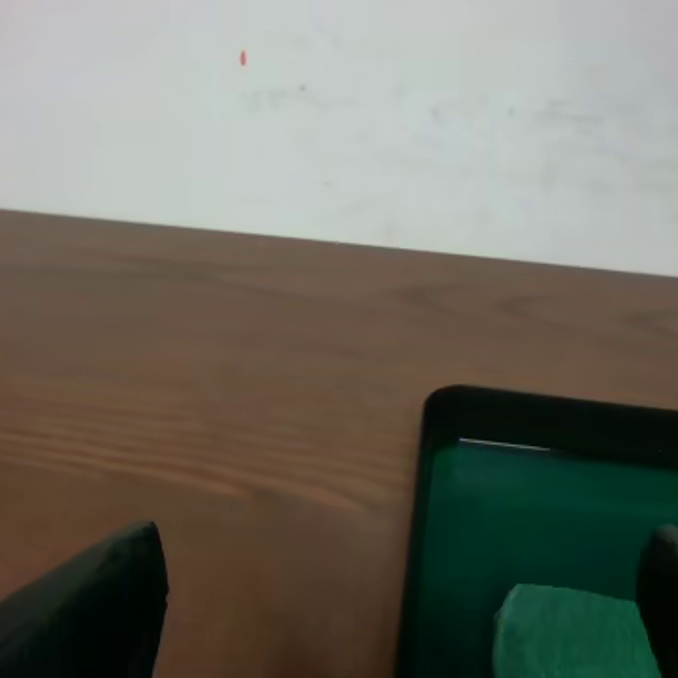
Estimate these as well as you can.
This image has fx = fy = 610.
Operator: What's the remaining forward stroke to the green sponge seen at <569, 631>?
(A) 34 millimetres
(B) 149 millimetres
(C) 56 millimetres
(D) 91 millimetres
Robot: D
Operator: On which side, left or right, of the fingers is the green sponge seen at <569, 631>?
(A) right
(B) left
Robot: A
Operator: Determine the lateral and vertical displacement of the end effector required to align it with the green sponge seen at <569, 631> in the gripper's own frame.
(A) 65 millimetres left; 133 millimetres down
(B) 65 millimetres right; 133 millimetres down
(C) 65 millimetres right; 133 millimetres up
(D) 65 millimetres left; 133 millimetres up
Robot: B
